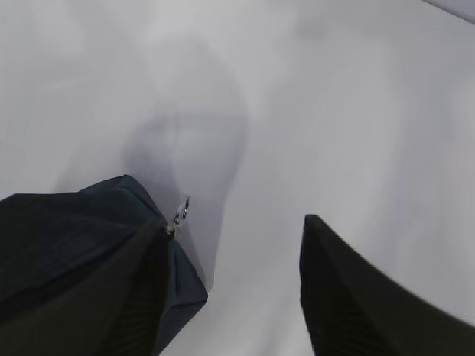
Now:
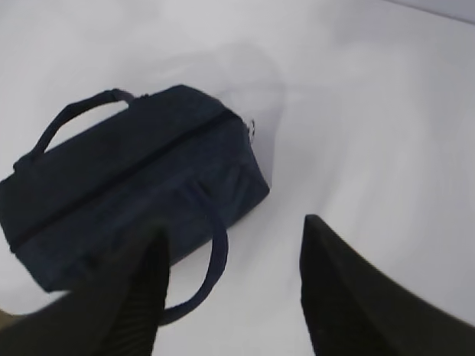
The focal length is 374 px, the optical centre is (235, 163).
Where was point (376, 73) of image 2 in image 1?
[376, 128]
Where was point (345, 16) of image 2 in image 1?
[338, 31]
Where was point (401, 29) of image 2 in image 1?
[419, 61]
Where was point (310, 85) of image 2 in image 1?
[280, 137]
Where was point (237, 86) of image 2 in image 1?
[171, 126]
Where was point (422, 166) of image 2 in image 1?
[428, 277]
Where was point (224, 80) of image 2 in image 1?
[152, 114]
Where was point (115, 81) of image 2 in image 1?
out of view
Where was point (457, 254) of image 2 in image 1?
out of view
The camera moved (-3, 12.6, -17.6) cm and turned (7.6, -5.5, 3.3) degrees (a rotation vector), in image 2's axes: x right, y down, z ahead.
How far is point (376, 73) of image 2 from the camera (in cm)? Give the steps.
Same point in image 1: (376, 128)
Lens distortion: small
With the camera's turn undone = (376, 128) rotated by (-7.6, 5.5, -3.3) degrees = (417, 168)
Disparity in y = 168 - 73 = 95 px
Pixels from centre = 168 - 163 = 5 px
Depth = (focal length · move down - pixels from centre · move ahead) / disparity = (374 · 12.6 - 5 · (-17.6)) / 95 = (4712.4 - (-88)) / 95 = 4800.4 / 95 = 50.5 cm
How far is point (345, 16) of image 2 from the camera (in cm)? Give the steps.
Same point in image 1: (338, 31)
Lens distortion: small
With the camera's turn undone = (338, 31) rotated by (-7.6, 5.5, -3.3) degrees = (367, 75)
Disparity in y = 75 - 16 = 59 px
Pixels from centre = 75 - 163 = -88 px
Depth = (focal length · move down - pixels from centre · move ahead) / disparity = (374 · 12.6 - (-88) · (-17.6)) / 59 = (4712.4 - 1548.8) / 59 = 3163.6 / 59 = 53.6 cm
